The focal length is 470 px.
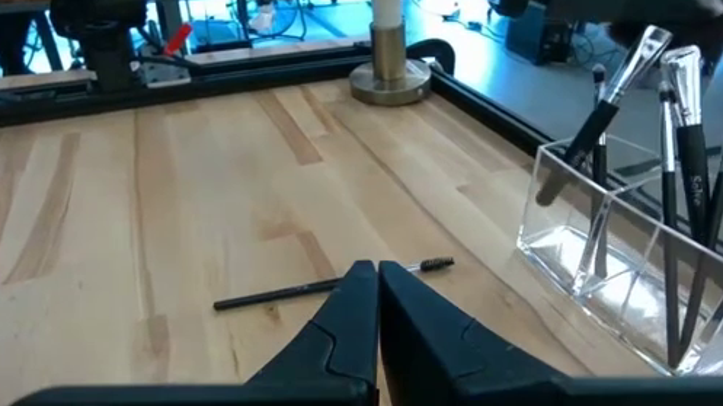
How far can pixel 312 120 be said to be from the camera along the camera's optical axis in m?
0.517

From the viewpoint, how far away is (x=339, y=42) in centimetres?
71.1

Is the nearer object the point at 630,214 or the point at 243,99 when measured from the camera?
the point at 630,214

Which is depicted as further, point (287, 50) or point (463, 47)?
point (463, 47)

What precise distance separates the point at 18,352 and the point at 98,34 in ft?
1.218

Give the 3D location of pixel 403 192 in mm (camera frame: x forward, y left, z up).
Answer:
(399, -35, 9)

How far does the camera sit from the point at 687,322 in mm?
246

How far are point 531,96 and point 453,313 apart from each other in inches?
116.61

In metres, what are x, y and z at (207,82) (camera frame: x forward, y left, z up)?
(0.560, 0.185, 0.145)

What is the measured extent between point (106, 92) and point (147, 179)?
0.189 metres

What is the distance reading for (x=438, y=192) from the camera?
0.400 m

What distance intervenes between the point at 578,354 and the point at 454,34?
3.907 m

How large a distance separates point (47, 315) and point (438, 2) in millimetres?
4753

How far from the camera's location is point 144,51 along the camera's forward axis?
0.561 meters

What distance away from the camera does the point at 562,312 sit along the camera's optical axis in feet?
0.954

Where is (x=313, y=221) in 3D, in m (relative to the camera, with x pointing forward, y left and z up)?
(0.361, 0.037, -0.014)

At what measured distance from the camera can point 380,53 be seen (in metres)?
0.544

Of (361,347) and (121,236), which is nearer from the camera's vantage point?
(361,347)

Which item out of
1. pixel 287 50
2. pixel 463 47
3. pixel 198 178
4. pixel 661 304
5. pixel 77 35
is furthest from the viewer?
pixel 463 47

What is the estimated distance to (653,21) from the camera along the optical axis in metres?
0.260

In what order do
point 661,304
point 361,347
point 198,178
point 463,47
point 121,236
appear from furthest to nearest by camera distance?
point 463,47 > point 198,178 > point 121,236 > point 661,304 > point 361,347

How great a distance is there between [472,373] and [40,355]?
0.919 ft

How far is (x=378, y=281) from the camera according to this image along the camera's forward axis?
94 millimetres
